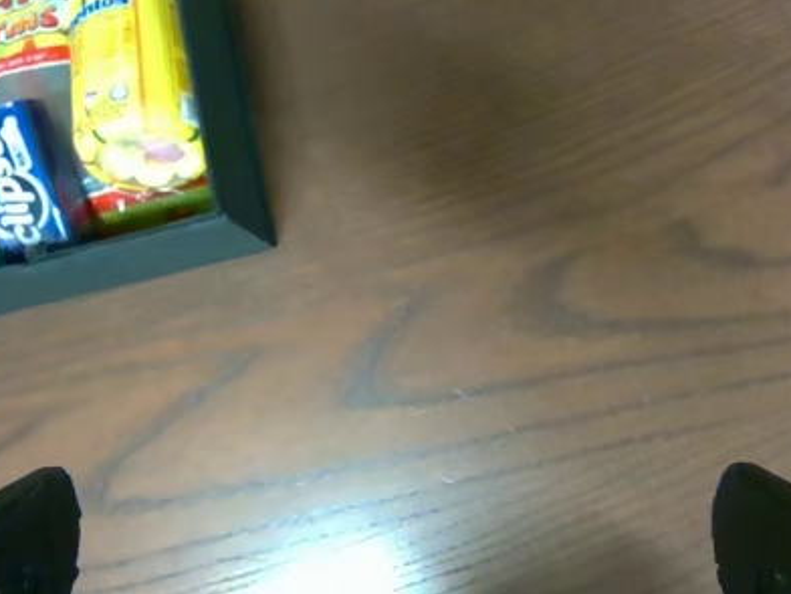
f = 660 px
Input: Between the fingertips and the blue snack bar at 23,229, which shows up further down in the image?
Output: The fingertips are further down in the image.
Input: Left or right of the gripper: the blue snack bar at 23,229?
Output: I'm going with left.
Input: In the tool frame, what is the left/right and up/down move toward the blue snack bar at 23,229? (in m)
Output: Move the gripper 0.163 m left and 0.030 m down.
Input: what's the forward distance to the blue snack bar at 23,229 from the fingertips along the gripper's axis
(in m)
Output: 0.199 m from the fingertips.
